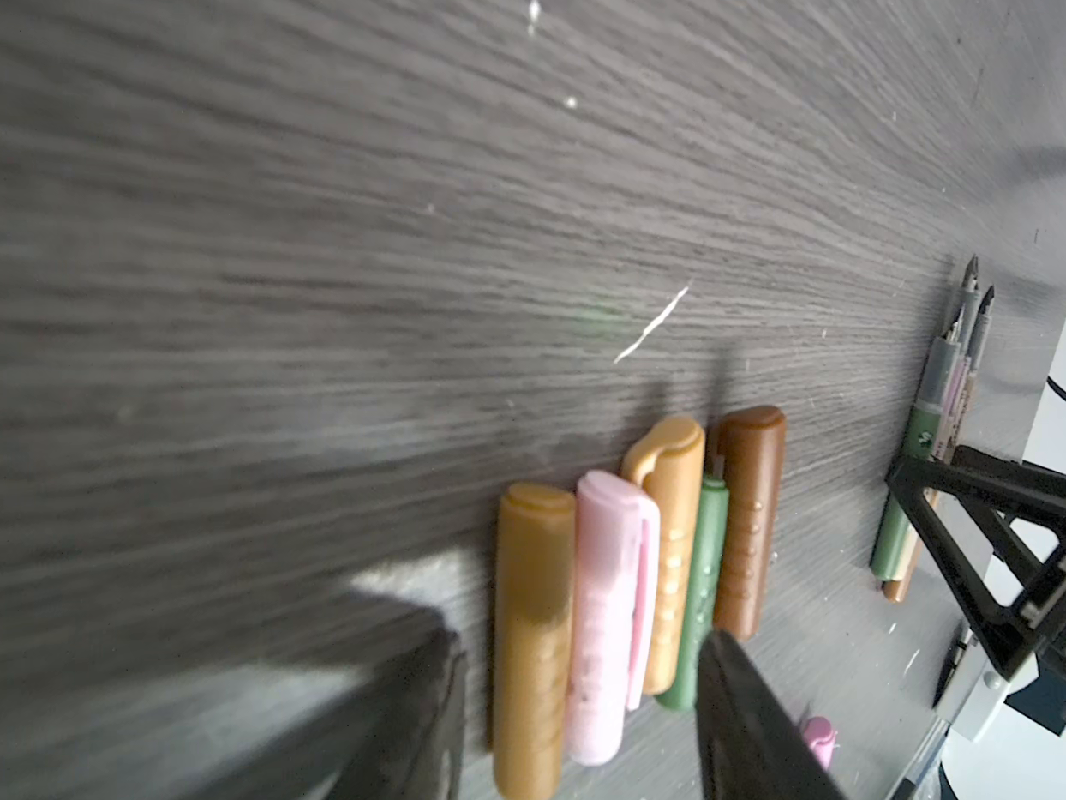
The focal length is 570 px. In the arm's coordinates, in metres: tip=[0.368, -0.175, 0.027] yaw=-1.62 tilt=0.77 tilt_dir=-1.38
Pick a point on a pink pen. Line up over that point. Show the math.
Pink pen: at (615, 571)
Going straight down, the gripper lands at: (551, 653)
Error right in the picture ≈ 0.016 m
Error up in the picture ≈ 0.007 m
Picture right, in the arm's axes = (cos(yaw), sin(yaw)) = (cos(-1.62), sin(-1.62)) = (-0.049, -0.999)
Picture up, in the arm's axes = (-sin(yaw), cos(yaw)) = (0.999, -0.049)
Move = error right × picture right + error up × picture up = 0.016 × (-0.049, -0.999) + 0.007 × (0.999, -0.049) = (0.006, -0.016) m
Goal = tip + move = (0.368, -0.175) + (0.006, -0.016) = (0.374, -0.191) m
Distance to move = √(0.006² + (-0.016)²) = 0.017 m
Already lined up (within 0.02 m)? 0.017 < 0.02, so yes
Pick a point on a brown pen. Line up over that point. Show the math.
Brown pen: at (535, 507)
Going straight down, the gripper lands at: (551, 653)
Error right in the picture ≈ -0.001 m
Error up in the picture ≈ 0.027 m
Picture right, in the arm's axes = (cos(yaw), sin(yaw)) = (cos(-1.62), sin(-1.62)) = (-0.049, -0.999)
Picture up, in the arm's axes = (-sin(yaw), cos(yaw)) = (0.999, -0.049)
Move = error right × picture right + error up × picture up = -0.001 × (-0.049, -0.999) + 0.027 × (0.999, -0.049) = (0.027, 0.000) m
Goal = tip + move = (0.368, -0.175) + (0.027, 0.000) = (0.395, -0.175) m
Distance to move = √(0.027² + 0.000²) = 0.027 m
Already lined up (within 0.02 m)? 0.027 ≥ 0.02, so no
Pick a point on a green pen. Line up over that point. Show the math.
Green pen: at (678, 696)
Going straight down, the gripper lands at: (551, 653)
Error right in the picture ≈ 0.041 m
Error up in the picture ≈ -0.040 m
Picture right, in the arm's axes = (cos(yaw), sin(yaw)) = (cos(-1.62), sin(-1.62)) = (-0.049, -0.999)
Picture up, in the arm's axes = (-sin(yaw), cos(yaw)) = (0.999, -0.049)
Move = error right × picture right + error up × picture up = 0.041 × (-0.049, -0.999) + (-0.040) × (0.999, -0.049) = (-0.042, -0.039) m
Goal = tip + move = (0.368, -0.175) + (-0.042, -0.039) = (0.326, -0.214) m
Distance to move = √((-0.042)² + (-0.039)²) = 0.057 m
Already lined up (within 0.02 m)? 0.057 ≥ 0.02, so no
